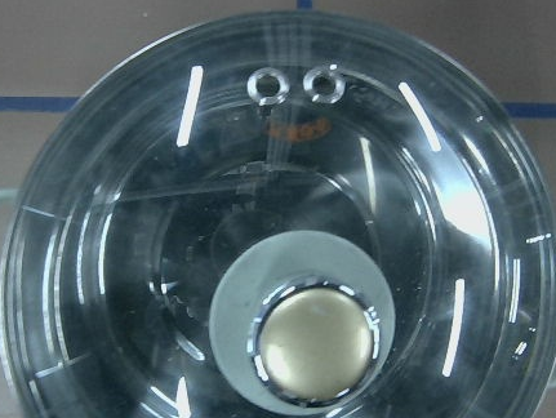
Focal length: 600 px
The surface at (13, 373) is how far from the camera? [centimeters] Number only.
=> 24.2
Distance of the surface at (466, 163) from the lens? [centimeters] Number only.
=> 27.9
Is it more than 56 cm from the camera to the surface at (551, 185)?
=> no
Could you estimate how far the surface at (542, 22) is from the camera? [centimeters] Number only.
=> 39.7
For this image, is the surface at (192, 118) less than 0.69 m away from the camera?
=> yes
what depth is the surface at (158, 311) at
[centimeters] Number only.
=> 32.2
